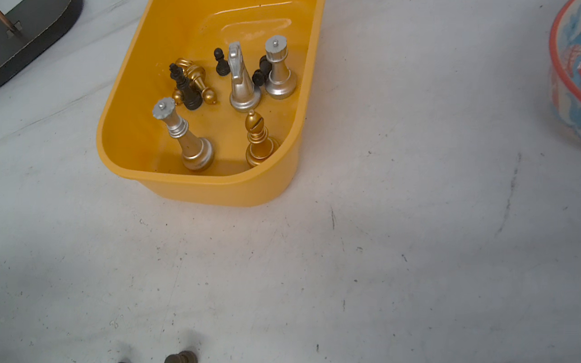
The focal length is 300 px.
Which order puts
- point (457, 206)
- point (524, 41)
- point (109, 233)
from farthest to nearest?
point (524, 41), point (109, 233), point (457, 206)

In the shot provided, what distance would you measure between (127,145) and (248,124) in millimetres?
112

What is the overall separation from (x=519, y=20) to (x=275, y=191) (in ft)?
0.782

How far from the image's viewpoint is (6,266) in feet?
0.832

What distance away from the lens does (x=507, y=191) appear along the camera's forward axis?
233 millimetres

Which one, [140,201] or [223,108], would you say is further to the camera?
[223,108]

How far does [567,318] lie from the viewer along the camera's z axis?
0.641ft

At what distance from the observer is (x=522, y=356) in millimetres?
188

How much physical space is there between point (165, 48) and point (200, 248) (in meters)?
0.193

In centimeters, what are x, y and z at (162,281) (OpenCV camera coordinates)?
(-10.6, 7.7, 22.9)

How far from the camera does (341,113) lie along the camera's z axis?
281mm

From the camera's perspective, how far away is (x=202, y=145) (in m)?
0.260

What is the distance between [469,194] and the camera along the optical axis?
23.5 centimetres

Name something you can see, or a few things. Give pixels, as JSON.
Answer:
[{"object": "yellow-orange storage box", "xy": [212, 189]}]

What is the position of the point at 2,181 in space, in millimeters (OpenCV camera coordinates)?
(-342, -2, 306)

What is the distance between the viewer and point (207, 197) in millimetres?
228

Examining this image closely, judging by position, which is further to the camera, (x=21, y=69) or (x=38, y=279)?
(x=21, y=69)

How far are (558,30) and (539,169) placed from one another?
0.254 feet
